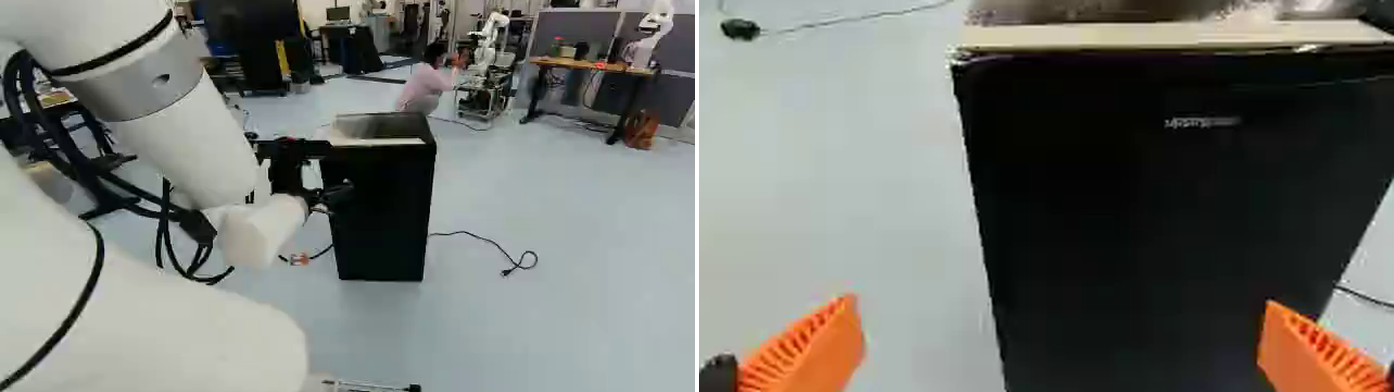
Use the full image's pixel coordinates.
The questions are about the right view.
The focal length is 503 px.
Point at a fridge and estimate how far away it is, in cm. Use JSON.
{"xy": [1173, 220], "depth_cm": 57.0}
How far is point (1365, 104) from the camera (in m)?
0.481
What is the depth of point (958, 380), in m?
1.056
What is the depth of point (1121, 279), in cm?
63.7
